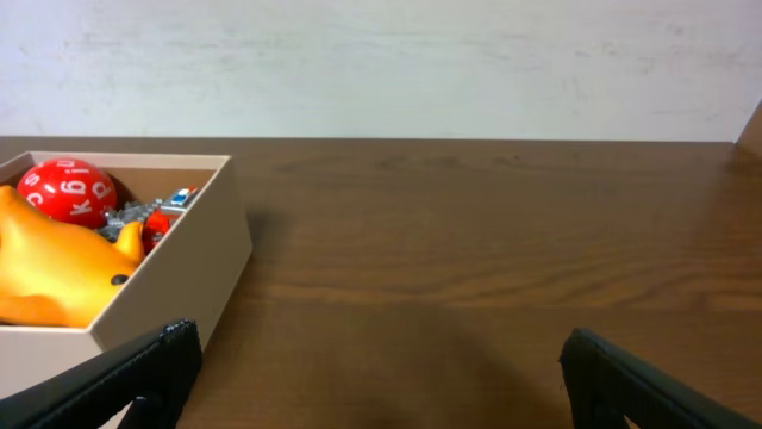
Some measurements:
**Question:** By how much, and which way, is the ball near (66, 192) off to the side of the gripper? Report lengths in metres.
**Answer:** Compared with the fingertips, the ball near (66, 192) sits off to the side by 0.247 metres left.

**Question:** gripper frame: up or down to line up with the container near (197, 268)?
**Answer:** In gripper coordinates, pointing straight at the container near (197, 268) requires the gripper to move down.

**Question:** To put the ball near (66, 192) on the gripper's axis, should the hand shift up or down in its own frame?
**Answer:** In gripper coordinates, pointing straight at the ball near (66, 192) requires the gripper to move down.

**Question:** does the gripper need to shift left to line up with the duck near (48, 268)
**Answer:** yep

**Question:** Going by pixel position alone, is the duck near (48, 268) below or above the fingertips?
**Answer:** In the photo, the duck near (48, 268) is above the fingertips.

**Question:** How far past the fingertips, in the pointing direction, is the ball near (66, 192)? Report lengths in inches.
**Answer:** Moving straight along its axis, the tool tip reaches the level of the ball near (66, 192) after 8.1 inches.

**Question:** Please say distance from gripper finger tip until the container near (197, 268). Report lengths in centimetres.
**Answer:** The distance separating the container near (197, 268) from the fingertips is 22.5 centimetres.

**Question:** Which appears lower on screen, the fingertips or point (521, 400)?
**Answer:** Point (521, 400) is lower in the photo.

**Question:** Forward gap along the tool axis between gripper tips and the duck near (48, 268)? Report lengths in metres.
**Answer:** For the fingertips to be even with the duck near (48, 268), the arm must advance 0.132 metres.

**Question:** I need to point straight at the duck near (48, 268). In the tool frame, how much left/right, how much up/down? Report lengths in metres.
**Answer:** The alignment correction needed for the duck near (48, 268) in gripper coordinates is 0.209 metres left and 0.061 metres down.

